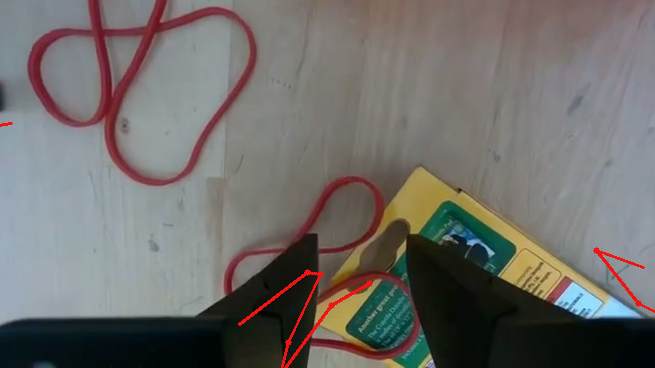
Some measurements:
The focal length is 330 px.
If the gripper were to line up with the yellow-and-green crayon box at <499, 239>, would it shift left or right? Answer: right
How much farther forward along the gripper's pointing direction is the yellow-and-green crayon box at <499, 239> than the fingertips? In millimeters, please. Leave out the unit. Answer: 12
